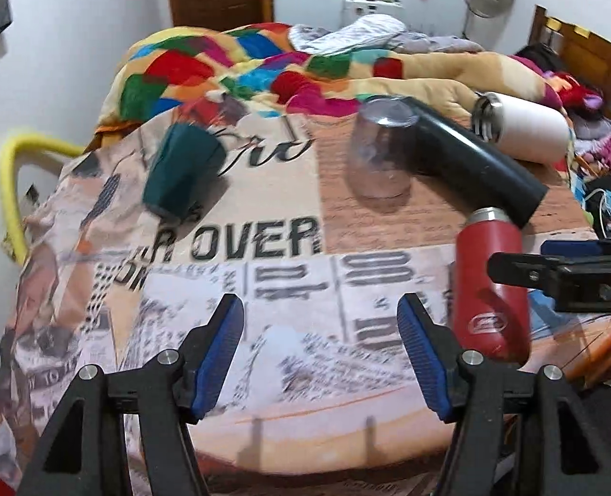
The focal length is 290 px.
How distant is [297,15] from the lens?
1.556m

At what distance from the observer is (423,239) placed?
9.96 inches

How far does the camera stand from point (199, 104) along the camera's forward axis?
46.8 cm

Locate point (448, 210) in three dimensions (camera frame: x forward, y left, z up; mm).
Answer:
(271, -144, 37)

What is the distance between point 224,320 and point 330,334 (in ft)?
0.425

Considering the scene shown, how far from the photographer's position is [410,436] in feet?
0.534

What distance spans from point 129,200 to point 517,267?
0.539 m

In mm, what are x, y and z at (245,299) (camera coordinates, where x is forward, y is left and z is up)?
(231, 48, -41)

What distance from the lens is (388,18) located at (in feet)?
2.682

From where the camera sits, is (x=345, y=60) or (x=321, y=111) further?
(x=345, y=60)

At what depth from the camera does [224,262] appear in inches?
9.93

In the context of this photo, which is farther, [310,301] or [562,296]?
[310,301]

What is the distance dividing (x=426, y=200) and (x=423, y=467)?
0.246 m

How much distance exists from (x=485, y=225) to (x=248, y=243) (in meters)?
0.200

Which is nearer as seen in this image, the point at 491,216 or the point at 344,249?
the point at 491,216

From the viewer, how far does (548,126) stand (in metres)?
0.251

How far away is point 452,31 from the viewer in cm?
155.7

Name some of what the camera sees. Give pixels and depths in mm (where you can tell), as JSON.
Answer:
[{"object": "patchwork blanket", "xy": [234, 60], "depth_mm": 718}, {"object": "table", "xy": [273, 395], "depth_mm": 187}, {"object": "wooden headboard", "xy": [603, 56]}]
